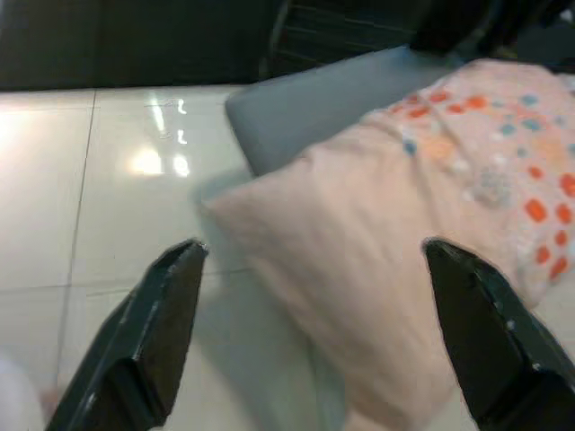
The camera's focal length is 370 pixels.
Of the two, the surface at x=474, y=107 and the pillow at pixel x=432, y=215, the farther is the surface at x=474, y=107.
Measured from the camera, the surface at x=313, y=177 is 52.7cm away.
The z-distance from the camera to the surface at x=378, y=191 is 49.6cm.
